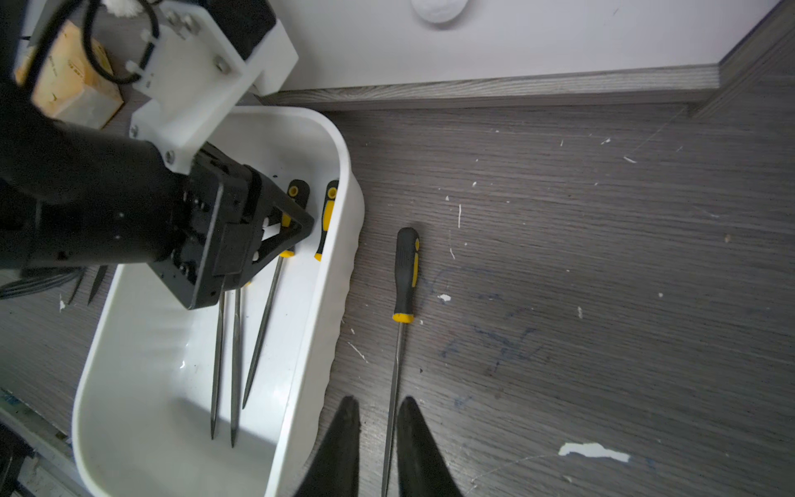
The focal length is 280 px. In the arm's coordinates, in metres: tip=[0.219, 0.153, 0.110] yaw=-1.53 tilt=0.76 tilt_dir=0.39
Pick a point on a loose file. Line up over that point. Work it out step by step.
Loose file: at (403, 275)
Spot straight below the gripper: (430, 369)
Gap right in the picture ≈ -0.013 m
Gap up in the picture ≈ 0.057 m
Picture right, in the arm's axes = (cos(yaw), sin(yaw)) = (cos(-1.53), sin(-1.53)) = (0.041, -0.999)
Picture up, in the arm's axes = (-sin(yaw), cos(yaw)) = (0.999, 0.041)
Move = gap right × picture right + gap up × picture up = -0.013 × (0.041, -0.999) + 0.057 × (0.999, 0.041) = (0.056, 0.015) m
Target = tip + move = (0.219, 0.153) + (0.056, 0.015) = (0.275, 0.168) m
Length of the move = √(0.056² + 0.015²) = 0.058 m
Lined up already (within 0.02 m)? 0.058 ≥ 0.02, so no
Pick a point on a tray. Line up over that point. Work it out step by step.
Tray: at (142, 366)
Spot straight below the gripper: (430, 369)
Gap right in the picture ≈ -0.213 m
Gap up in the picture ≈ -0.004 m
Picture right, in the arm's axes = (cos(yaw), sin(yaw)) = (cos(-1.53), sin(-1.53)) = (0.041, -0.999)
Picture up, in the arm's axes = (-sin(yaw), cos(yaw)) = (0.999, 0.041)
Move = gap right × picture right + gap up × picture up = -0.213 × (0.041, -0.999) + (-0.004) × (0.999, 0.041) = (-0.013, 0.213) m
Target = tip + move = (0.219, 0.153) + (-0.013, 0.213) = (0.206, 0.366) m
Length of the move = √((-0.013)² + 0.213²) = 0.213 m
Lined up already (within 0.02 m)? 0.213 ≥ 0.02, so no
